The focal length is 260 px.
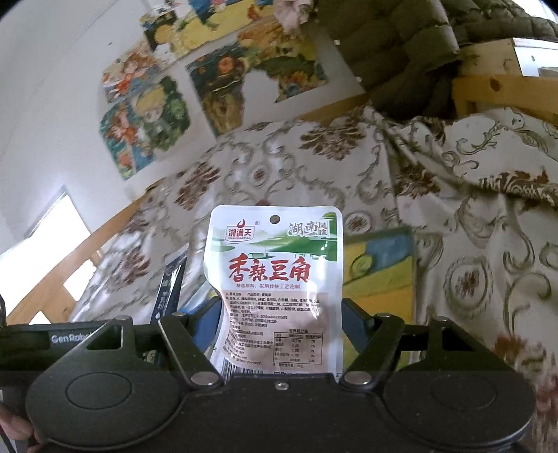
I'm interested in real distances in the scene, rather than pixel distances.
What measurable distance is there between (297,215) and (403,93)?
613 mm

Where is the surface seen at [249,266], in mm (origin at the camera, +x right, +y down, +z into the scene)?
(-20, 16, 157)

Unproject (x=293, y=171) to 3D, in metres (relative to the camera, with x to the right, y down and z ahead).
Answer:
(0.025, -0.161, 0.600)

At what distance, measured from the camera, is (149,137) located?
1049 millimetres

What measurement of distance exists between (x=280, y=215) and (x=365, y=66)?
2.301ft

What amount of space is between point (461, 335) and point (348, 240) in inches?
12.70

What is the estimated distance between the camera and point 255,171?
0.641m

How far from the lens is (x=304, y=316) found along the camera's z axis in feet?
0.458

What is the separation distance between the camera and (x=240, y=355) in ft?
0.443

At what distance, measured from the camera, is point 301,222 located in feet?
0.555

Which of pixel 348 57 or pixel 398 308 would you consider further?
pixel 348 57

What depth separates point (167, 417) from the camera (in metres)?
0.040

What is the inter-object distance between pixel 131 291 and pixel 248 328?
1.678 feet

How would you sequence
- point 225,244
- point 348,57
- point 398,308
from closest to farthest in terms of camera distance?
point 225,244 < point 398,308 < point 348,57

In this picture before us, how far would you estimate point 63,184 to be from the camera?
116.9cm

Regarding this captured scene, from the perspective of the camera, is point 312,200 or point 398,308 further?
point 312,200

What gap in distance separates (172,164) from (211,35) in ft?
2.073

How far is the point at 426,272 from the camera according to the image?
273mm

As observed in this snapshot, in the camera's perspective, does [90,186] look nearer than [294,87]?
No

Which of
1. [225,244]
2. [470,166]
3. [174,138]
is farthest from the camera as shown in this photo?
[174,138]

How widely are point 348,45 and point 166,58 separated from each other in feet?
2.618

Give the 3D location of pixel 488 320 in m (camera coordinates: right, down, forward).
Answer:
(0.189, 0.073, 0.176)

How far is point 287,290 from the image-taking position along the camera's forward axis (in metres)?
0.147
